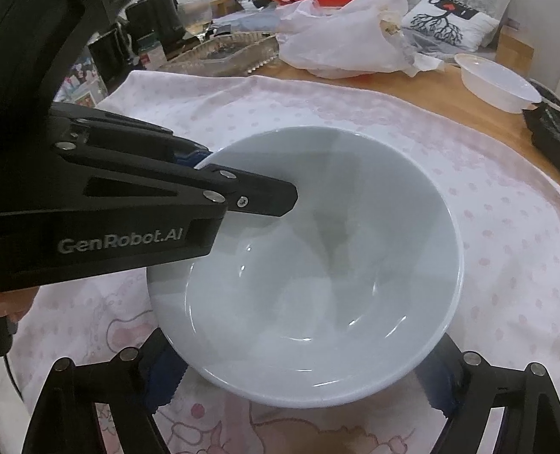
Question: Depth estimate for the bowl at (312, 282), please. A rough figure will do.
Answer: 13cm

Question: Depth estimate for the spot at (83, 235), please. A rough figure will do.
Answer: 4cm

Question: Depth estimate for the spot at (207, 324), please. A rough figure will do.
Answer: 9cm

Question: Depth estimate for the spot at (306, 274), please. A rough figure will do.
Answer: 13cm

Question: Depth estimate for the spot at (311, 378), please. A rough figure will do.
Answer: 8cm

